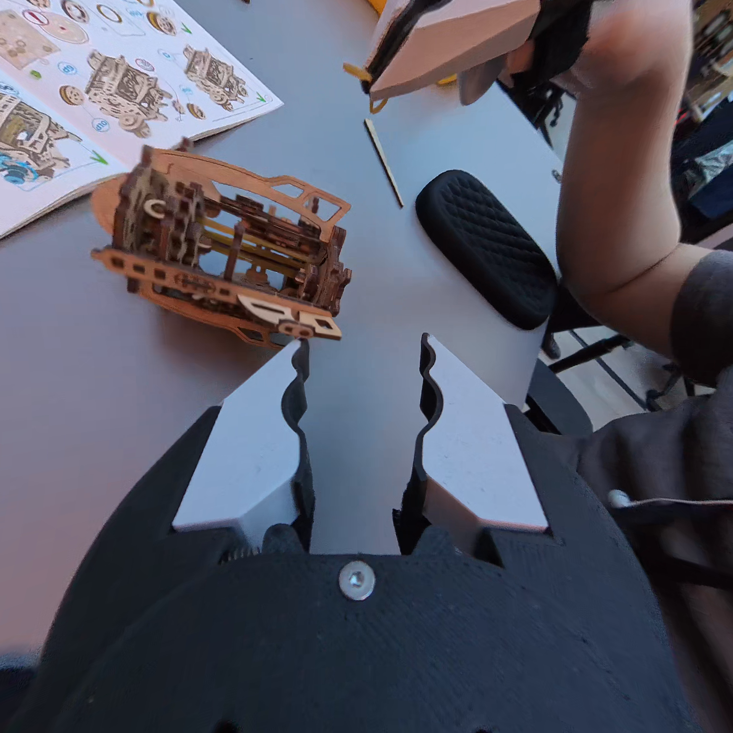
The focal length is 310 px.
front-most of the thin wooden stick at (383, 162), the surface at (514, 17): surface at (514, 17)
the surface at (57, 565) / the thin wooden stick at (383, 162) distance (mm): 350
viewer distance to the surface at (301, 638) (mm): 44
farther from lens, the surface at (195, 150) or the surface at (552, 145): surface at (552, 145)
